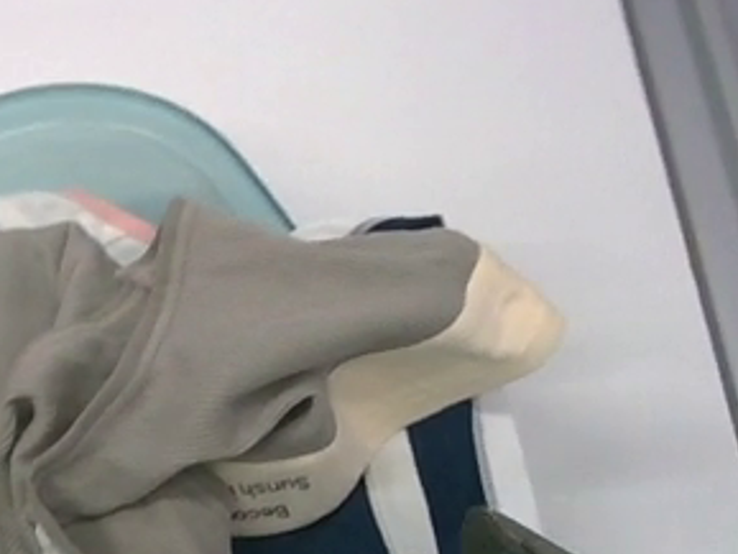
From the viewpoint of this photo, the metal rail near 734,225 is 19.1 inches away.
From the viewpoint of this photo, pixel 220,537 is 10.8 inches away.
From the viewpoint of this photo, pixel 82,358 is 11.0 inches away.
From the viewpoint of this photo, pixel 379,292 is 10.9 inches away.
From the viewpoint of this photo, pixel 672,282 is 17.7 inches away.
